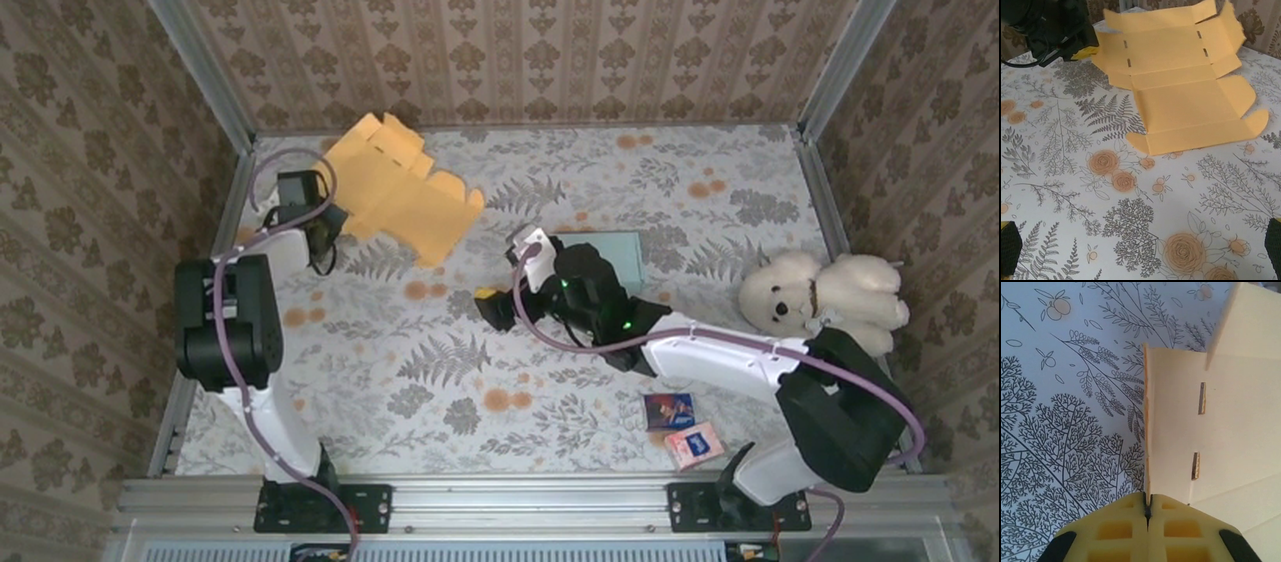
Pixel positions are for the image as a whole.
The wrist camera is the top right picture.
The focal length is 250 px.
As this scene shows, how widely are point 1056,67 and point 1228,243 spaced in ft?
1.40

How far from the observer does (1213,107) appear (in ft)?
1.26

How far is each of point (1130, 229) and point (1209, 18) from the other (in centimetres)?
43.3

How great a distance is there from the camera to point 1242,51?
49.4cm

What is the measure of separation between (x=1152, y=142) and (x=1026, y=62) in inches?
13.31

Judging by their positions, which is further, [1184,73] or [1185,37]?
[1185,37]

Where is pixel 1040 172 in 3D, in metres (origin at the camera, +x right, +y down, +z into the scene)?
(-0.130, 0.042, 0.326)

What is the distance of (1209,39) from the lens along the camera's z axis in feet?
1.56

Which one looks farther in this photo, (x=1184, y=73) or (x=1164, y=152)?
(x=1184, y=73)

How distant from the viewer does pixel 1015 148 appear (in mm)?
355

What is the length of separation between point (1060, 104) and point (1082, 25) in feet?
0.47

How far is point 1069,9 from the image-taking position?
1.055ft

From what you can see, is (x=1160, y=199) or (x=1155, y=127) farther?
(x=1155, y=127)

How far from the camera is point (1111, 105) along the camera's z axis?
40.6 centimetres

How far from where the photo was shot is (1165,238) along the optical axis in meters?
0.26

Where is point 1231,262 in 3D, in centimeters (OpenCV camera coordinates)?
(8.7, 11.8, 24.3)

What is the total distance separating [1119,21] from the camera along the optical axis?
49.7 cm

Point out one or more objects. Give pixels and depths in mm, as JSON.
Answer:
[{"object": "box", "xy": [1190, 79], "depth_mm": 434}]
